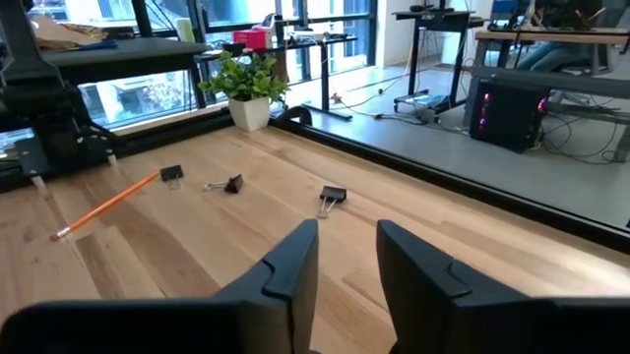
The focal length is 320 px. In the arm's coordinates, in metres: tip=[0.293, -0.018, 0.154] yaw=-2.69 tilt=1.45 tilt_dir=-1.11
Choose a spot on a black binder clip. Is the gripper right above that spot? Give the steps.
Black binder clip: pixel (333, 196)
Spot straight below the gripper: below the image
Error right in the image ≈ -0.004 m
Error up in the image ≈ 0.290 m
Image right, in the arm's axes = (cos(yaw), sin(yaw)) = (cos(-2.69), sin(-2.69)) = (-0.900, -0.436)
Image up, in the arm's axes = (-sin(yaw), cos(yaw)) = (0.436, -0.900)
Move = error right × image right + error up × image up = -0.004 × (-0.900, -0.436) + 0.290 × (0.436, -0.900) = (0.130, -0.259) m
New position = tip + move = (0.293, -0.018) + (0.130, -0.259) = (0.423, -0.277) m
Distance to move = √(0.130² + (-0.259)²) = 0.290 m
Lined up (within 0.02 m)? 0.290 ≥ 0.02, so no
